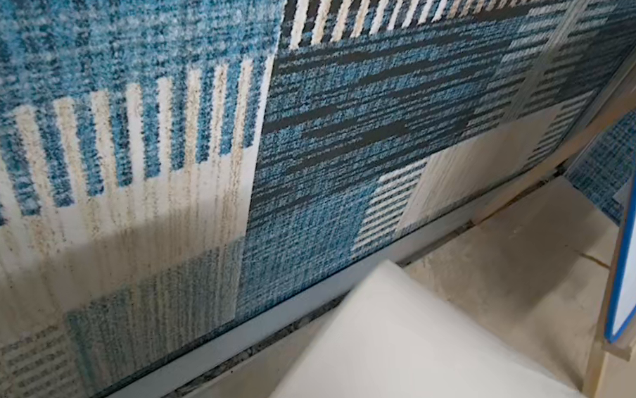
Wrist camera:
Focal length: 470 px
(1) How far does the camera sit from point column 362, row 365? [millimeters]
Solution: Point column 362, row 365 sits about 162 millimeters away.
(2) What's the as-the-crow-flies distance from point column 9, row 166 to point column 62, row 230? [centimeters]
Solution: Somewhere around 5.0 centimeters.
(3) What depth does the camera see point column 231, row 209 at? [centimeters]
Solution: About 32.2 centimeters from the camera.
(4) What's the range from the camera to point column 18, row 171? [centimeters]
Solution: It's 20.9 centimeters away.
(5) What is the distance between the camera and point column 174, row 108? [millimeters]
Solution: About 237 millimeters from the camera.
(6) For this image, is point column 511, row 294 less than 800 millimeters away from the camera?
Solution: yep
